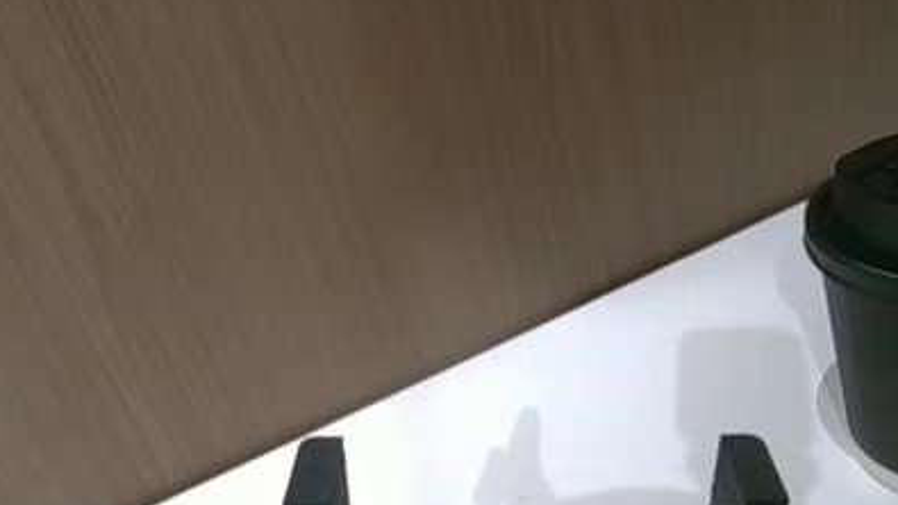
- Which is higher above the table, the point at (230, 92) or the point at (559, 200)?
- The point at (230, 92) is higher.
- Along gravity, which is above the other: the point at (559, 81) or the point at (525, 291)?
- The point at (559, 81) is higher.
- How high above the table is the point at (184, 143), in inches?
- It's 5 inches up.
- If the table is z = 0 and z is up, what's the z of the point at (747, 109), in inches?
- It's 2 inches up.
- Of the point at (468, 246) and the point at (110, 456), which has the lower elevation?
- The point at (110, 456) is lower.
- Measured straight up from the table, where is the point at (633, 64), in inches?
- Its height is 4 inches.
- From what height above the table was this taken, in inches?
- The camera is at 9 inches.
